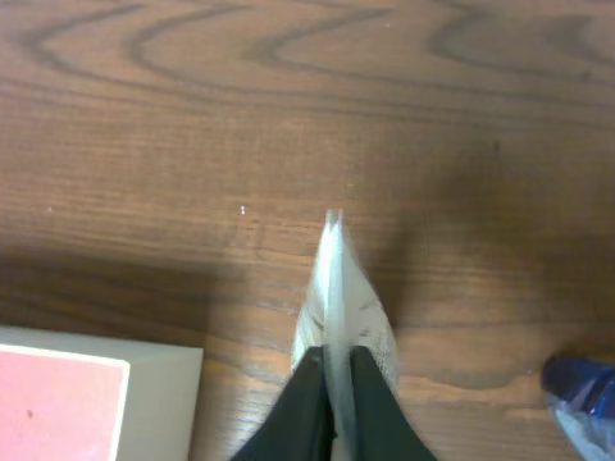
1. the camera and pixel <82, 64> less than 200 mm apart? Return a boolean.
false
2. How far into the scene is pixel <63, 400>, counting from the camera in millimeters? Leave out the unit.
286
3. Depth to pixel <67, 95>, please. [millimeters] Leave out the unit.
340
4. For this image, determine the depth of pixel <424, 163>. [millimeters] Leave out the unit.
289
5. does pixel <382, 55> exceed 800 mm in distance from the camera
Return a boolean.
false
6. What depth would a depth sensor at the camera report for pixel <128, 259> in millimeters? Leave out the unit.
303
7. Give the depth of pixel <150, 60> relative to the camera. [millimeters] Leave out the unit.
336
